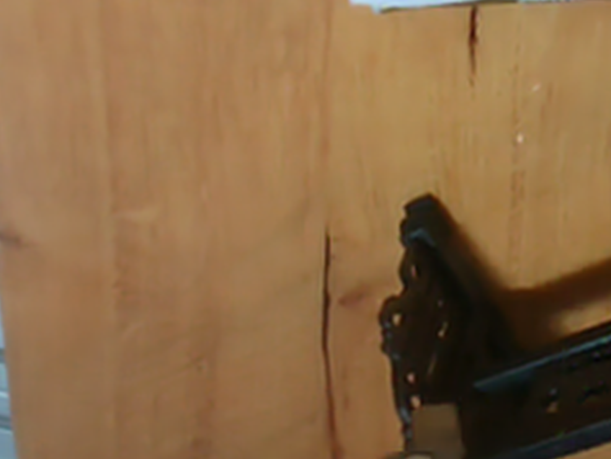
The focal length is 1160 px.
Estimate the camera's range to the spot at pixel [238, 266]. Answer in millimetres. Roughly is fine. 547
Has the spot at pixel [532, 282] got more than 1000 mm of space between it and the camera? no
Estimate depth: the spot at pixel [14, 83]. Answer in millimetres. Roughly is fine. 530
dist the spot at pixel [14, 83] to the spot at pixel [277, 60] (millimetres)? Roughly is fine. 127
